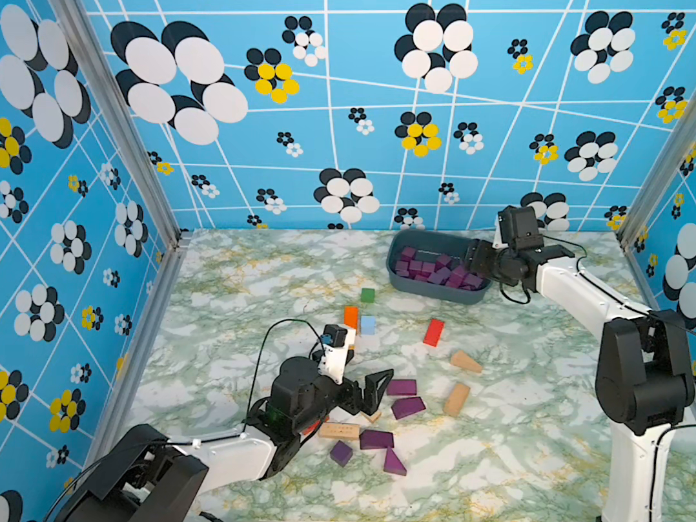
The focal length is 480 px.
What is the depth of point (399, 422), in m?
0.915
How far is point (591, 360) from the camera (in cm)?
100.2
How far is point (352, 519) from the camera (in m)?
0.808
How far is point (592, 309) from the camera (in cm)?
62.3
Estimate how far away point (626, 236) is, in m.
1.237
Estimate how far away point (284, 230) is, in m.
1.233
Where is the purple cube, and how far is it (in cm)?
(341, 453), 86.3 cm
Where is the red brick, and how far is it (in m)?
(434, 327), 1.058 m
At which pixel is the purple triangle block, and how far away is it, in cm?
(393, 464), 84.5 cm
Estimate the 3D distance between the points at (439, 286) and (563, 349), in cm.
29.7
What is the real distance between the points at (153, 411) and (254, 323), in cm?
26.4
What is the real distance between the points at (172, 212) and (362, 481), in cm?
81.2
